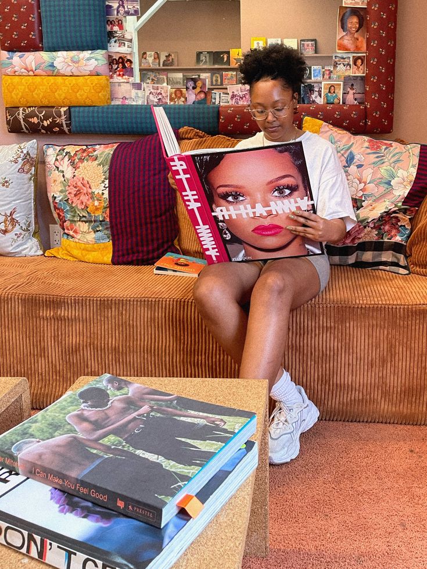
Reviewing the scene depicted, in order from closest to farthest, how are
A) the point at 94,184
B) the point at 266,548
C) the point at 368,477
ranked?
the point at 266,548
the point at 368,477
the point at 94,184

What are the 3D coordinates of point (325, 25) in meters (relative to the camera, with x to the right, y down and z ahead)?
(0.43, -1.00, 2.37)

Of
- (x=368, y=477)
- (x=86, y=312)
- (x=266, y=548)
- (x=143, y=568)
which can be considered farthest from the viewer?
(x=86, y=312)

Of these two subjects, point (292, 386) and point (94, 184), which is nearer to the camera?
point (292, 386)

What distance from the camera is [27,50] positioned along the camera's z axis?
2561 mm

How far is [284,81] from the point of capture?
1774 millimetres

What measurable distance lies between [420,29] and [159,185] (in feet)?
3.79

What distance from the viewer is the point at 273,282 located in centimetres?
158

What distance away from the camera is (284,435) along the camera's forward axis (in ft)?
5.37

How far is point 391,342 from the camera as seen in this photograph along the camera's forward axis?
1777 mm

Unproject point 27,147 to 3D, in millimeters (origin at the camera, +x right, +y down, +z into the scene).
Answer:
(-737, -540, 2432)

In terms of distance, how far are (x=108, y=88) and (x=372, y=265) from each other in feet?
4.27

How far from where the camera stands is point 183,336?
72.8 inches

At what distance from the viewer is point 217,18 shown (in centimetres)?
240

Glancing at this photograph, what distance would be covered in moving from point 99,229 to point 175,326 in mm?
658

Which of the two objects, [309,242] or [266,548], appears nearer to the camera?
[266,548]

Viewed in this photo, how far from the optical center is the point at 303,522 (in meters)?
1.40

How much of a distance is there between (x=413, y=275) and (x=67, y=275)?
1.16 meters

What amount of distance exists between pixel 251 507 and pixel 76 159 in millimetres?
1584

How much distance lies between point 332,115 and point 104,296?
1175 mm

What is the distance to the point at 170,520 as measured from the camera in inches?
28.9

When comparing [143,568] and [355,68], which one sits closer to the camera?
[143,568]

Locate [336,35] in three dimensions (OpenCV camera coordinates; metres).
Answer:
(0.47, -0.96, 2.37)
